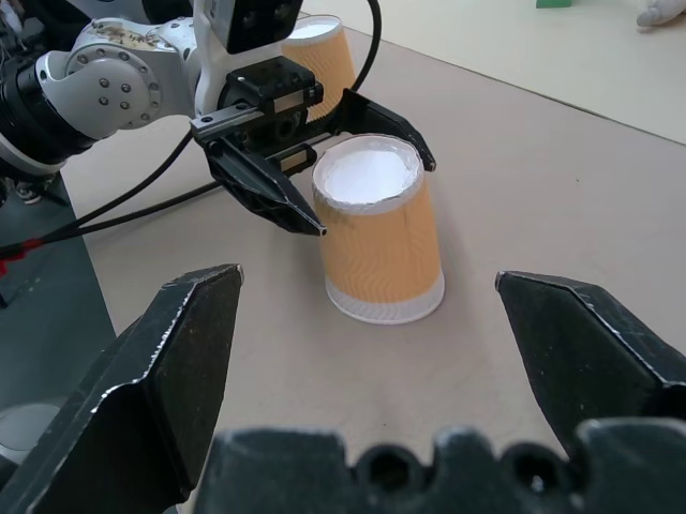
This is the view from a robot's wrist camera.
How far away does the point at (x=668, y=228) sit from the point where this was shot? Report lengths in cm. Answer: about 25.5 centimeters
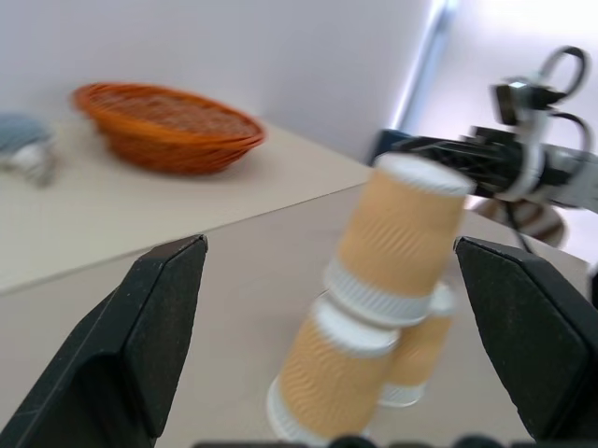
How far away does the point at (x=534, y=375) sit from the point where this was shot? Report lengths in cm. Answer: about 7.0 centimeters
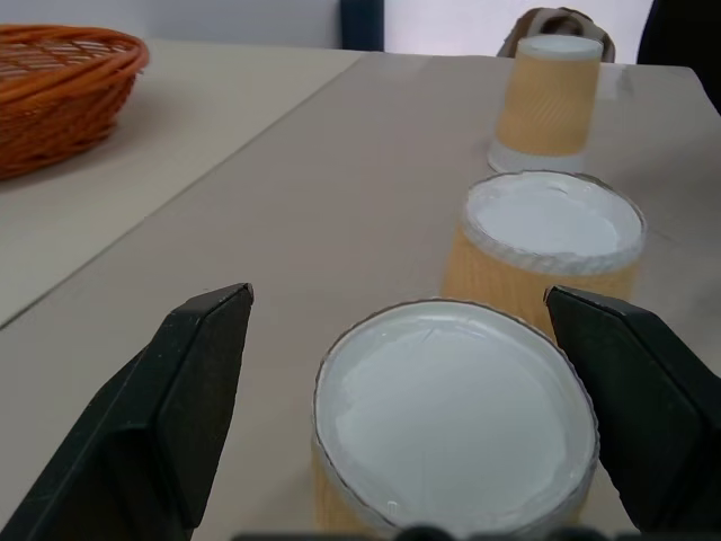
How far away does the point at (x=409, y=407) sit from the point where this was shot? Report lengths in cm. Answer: about 7.9 centimeters
